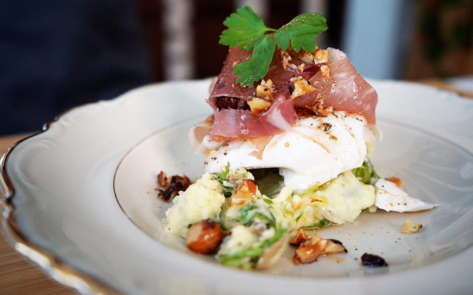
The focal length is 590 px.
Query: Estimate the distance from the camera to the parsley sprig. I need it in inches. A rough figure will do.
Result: 10
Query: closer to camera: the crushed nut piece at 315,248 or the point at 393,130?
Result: crushed nut piece at 315,248
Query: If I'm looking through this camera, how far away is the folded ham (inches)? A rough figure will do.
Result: 9
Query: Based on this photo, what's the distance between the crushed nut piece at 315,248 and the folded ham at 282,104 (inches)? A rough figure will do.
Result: 2
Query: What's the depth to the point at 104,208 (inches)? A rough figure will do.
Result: 9
